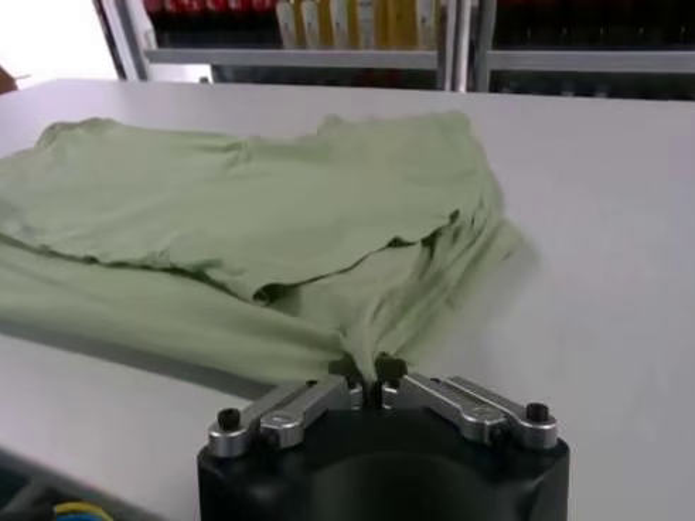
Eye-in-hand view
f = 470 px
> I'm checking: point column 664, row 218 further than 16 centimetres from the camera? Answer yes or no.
yes
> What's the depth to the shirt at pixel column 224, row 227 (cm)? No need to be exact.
37 centimetres
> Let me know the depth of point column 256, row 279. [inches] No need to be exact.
12 inches
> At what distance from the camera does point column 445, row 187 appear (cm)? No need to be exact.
40 centimetres
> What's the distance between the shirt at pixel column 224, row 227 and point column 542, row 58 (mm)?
920 millimetres
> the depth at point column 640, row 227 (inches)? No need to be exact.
14 inches
